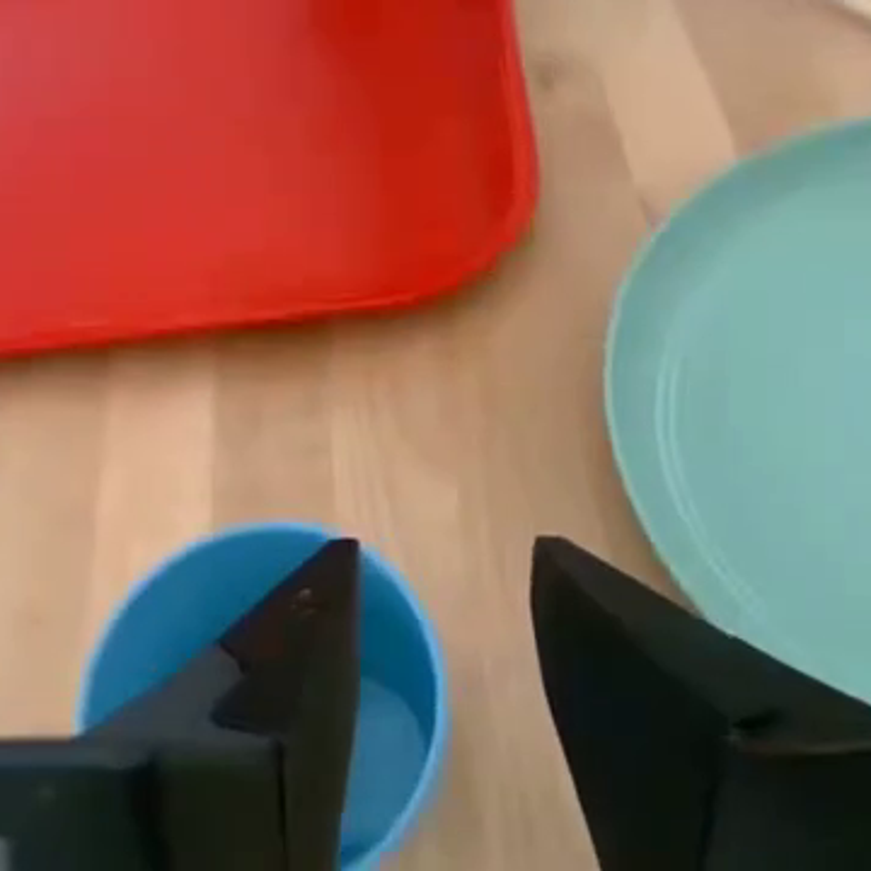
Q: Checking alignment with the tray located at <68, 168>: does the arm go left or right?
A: left
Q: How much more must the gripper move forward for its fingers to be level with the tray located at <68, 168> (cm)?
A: around 33.0 centimetres
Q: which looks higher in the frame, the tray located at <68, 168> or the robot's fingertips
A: the tray located at <68, 168>
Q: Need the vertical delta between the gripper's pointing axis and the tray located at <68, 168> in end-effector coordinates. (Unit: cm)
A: 5.1 centimetres up
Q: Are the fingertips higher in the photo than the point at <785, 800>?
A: yes
